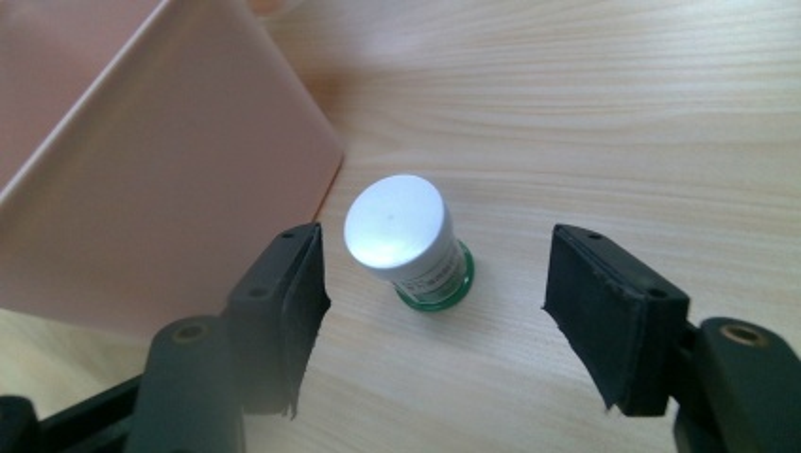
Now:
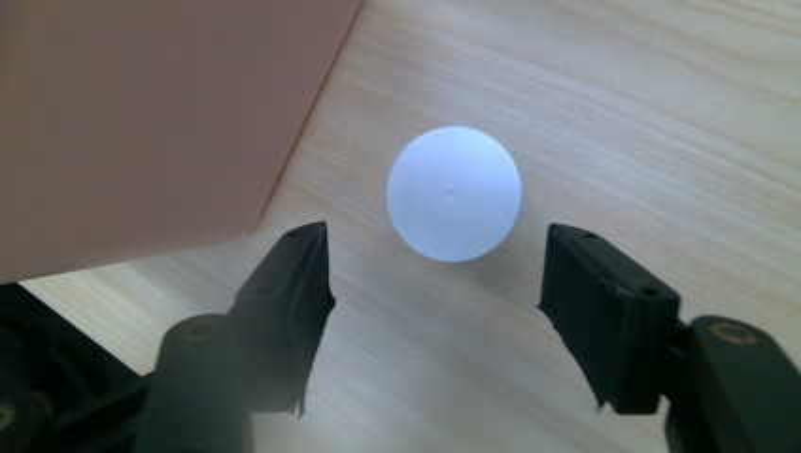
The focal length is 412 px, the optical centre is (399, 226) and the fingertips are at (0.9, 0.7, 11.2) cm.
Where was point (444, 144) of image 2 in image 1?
[385, 189]
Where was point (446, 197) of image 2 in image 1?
[388, 221]
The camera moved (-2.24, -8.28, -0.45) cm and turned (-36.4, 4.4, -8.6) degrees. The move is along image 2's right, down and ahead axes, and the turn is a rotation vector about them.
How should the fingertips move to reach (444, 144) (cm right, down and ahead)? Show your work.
In image 1: (385, 189)
Lens distortion: small
Without the rotation = (385, 189) rotated by (36.4, -4.4, 8.6) degrees = (375, -145)
Shift in y = -145 − 144 = -289 px
Pixels from centre = -145 − 226 = -371 px
Depth = (focal length × move down − pixels from centre × move ahead) ÷ shift = (412 × (-8.28) − (-371) × (-0.45)) ÷ (-289) = (-3411.36 − 166.95) ÷ (-289) = -3578.31 ÷ (-289) = 12.4 cm
Right of the camera = (x − centre x) × depth ÷ focal length = (444 − 399) × 12.4 ÷ 412 = 1.4 cm
Down from the camera = (y − centre y) × depth ÷ focal length = (144 − 226) × 12.4 ÷ 412 = -2.5 cm
From the fingertips = (right, down, depth) − fingertips = (1.4, -2.5, 12.4) − (0.9, 0.7, 11.2) = (0.5, -3.2, 1.2) cm
Between the fingers? no
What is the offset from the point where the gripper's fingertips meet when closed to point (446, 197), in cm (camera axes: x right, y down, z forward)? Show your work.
In image 1: (388, 221)
Lens distortion: small
Without the rotation = (388, 221) rotated by (36.4, -4.4, 8.6) degrees = (373, -91)
Shift in y = -91 − 197 = -288 px
Pixels from centre = -91 − 226 = -317 px
Depth = (focal length × move down − pixels from centre × move ahead) ÷ shift = (412 × (-8.28) − (-317) × (-0.45)) ÷ (-288) = (-3411.36 − 142.65) ÷ (-288) = -3554.01 ÷ (-288) = 12.3 cm
Right of the camera = (x − centre x) × depth ÷ focal length = (446 − 399) × 12.3 ÷ 412 = 1.4 cm
Down from the camera = (y − centre y) × depth ÷ focal length = (197 − 226) × 12.3 ÷ 412 = -0.9 cm
From the fingertips = (right, down, depth) − fingertips = (1.4, -0.9, 12.3) − (0.9, 0.7, 11.2) = (0.5, -1.6, 1.1) cm
Between the fingers? maybe
